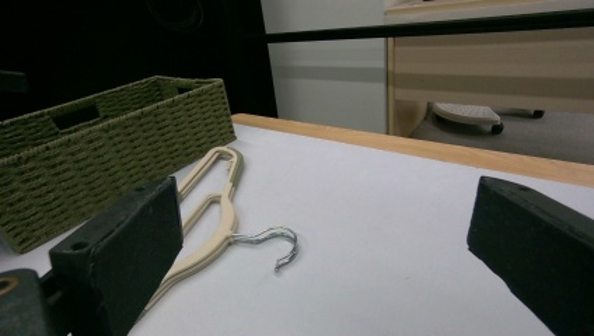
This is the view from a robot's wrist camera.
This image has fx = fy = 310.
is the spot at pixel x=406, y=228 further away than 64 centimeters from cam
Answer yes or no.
no
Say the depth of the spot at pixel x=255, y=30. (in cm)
158.7 centimeters
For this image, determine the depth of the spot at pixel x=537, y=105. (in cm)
120.1 centimeters
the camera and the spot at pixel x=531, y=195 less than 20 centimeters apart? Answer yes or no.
yes
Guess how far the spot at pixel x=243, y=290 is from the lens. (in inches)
11.5 inches
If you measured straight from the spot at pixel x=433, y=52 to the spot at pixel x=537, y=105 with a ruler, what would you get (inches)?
18.1 inches
